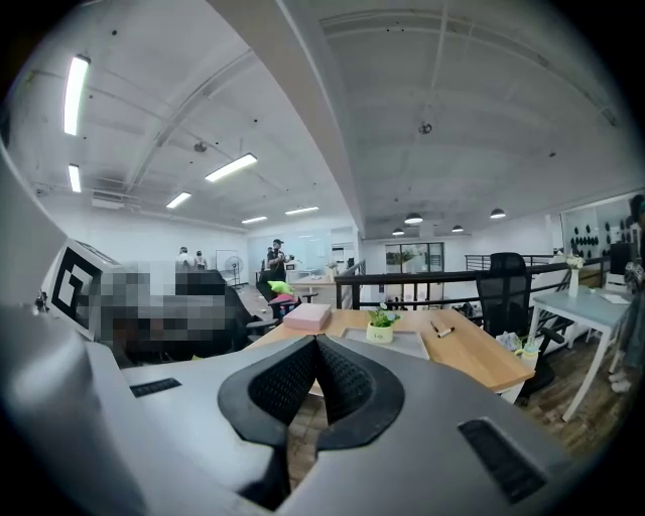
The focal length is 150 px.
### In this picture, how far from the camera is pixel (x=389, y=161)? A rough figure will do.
I'd estimate 3.3 m.

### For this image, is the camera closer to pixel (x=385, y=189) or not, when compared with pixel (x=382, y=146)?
Nope

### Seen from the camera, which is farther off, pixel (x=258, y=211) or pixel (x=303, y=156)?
Pixel (x=258, y=211) is the farther one.

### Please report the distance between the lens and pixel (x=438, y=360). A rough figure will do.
About 0.4 m from the camera.

